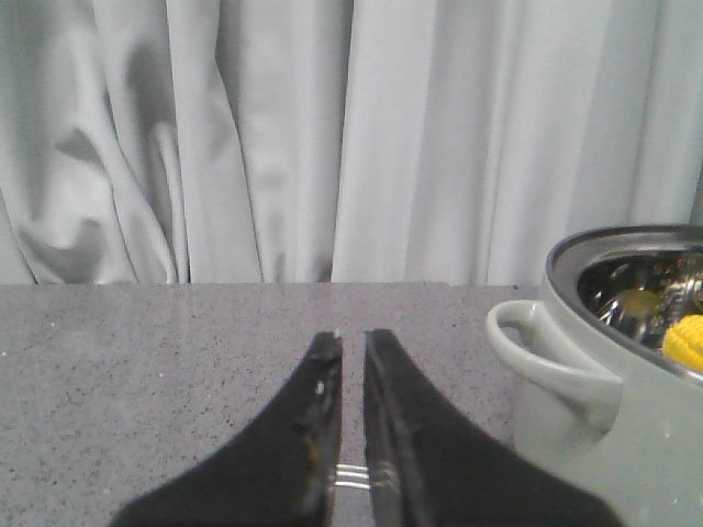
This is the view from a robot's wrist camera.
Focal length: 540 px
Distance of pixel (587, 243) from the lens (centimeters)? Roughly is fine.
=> Estimated at 35 centimeters.
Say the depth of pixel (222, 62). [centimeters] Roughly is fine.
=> The depth is 54 centimeters.
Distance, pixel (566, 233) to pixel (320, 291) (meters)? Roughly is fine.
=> Estimated: 0.28 meters.
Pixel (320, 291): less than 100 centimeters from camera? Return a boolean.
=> True
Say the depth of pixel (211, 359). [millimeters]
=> 447 millimeters, roughly.
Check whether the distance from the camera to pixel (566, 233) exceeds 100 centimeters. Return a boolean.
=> False
